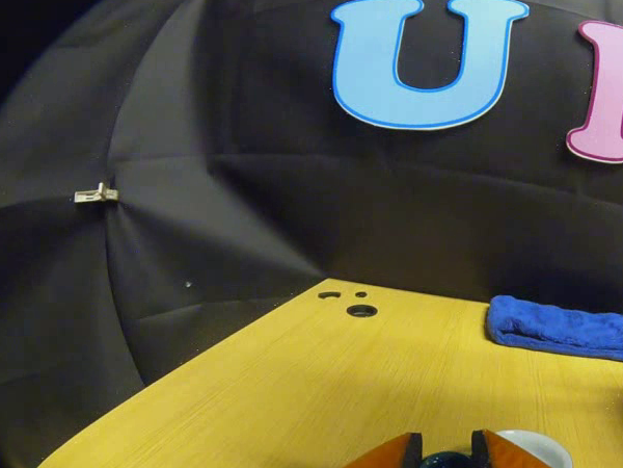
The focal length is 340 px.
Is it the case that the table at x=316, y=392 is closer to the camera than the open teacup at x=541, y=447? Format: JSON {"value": false}
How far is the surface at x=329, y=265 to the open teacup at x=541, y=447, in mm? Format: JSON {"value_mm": 565}
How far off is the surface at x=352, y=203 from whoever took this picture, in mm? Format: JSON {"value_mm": 614}
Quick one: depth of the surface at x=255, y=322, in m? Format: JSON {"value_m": 0.548}
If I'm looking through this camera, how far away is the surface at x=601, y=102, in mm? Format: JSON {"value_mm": 335}
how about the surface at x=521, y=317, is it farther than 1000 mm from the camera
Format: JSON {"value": false}
